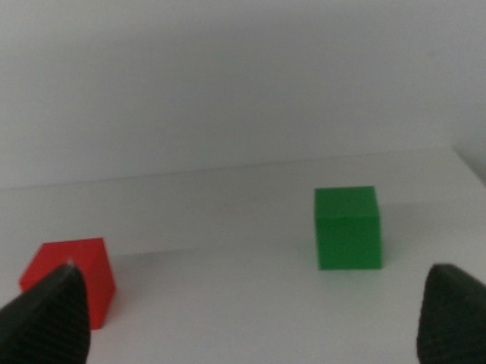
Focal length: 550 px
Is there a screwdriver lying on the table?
No, there's no screwdriver in view.
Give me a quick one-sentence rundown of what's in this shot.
A red cube on the left and a green cube on the right sit on a pale surface, with two dark gripper fingers at the bottom corners.
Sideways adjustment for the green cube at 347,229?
right by 9 cm
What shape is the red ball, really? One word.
Cube
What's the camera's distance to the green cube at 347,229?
43 cm
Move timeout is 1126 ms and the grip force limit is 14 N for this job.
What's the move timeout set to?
The move timeout is 1126 ms.
